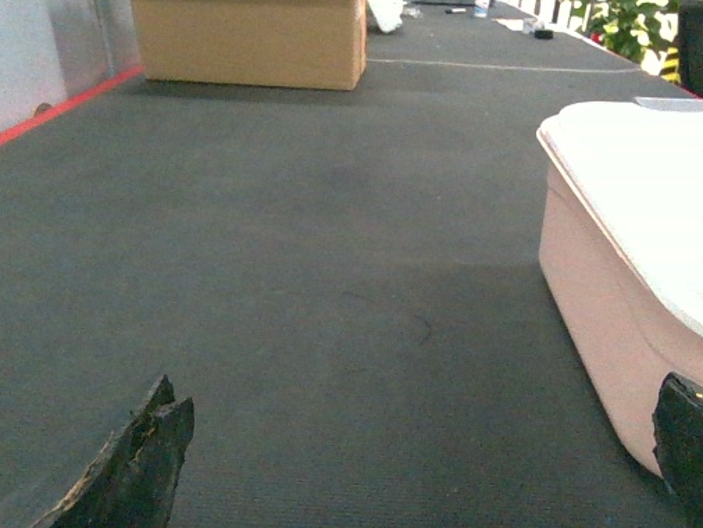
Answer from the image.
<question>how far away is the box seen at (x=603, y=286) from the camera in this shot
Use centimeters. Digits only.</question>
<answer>36.5</answer>
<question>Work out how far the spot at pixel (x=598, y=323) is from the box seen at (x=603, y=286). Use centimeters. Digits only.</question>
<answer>2.9</answer>
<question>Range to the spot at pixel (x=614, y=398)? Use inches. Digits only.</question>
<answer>13.8</answer>
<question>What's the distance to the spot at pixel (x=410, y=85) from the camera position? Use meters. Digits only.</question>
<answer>1.238</answer>
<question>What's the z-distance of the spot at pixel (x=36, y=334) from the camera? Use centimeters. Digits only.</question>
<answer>46.0</answer>
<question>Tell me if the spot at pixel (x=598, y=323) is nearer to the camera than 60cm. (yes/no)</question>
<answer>yes</answer>
